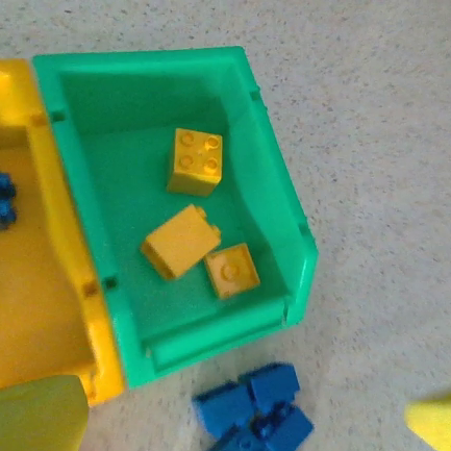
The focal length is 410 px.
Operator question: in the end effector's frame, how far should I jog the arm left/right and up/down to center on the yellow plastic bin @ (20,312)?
159 millimetres to the left, then 71 millimetres down
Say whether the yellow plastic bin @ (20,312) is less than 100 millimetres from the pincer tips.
No
